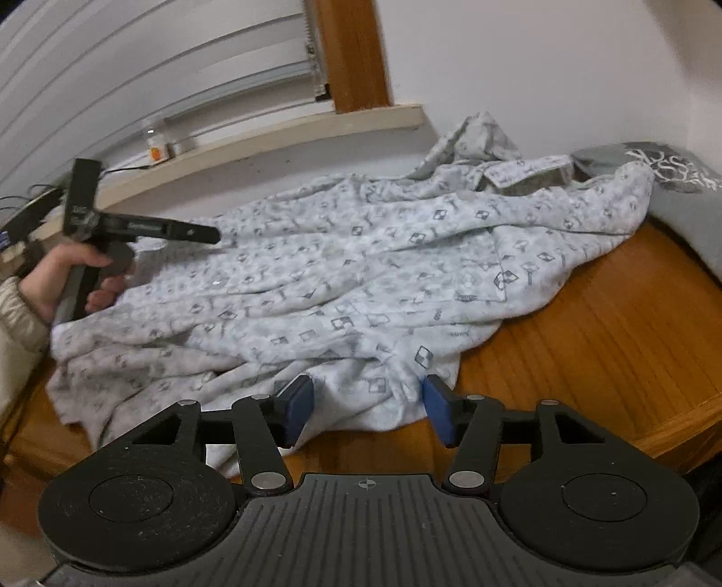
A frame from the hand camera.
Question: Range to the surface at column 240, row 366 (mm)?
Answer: Around 171 millimetres.

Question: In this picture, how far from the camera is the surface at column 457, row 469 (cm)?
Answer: Around 6.1 centimetres.

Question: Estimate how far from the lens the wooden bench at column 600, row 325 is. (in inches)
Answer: About 7.6 inches.

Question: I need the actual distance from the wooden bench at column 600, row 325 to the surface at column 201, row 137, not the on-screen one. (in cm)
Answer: Best guess: 62.9 centimetres.

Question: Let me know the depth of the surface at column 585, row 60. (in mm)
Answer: Approximately 344 millimetres.

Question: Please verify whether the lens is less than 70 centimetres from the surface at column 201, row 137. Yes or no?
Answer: yes

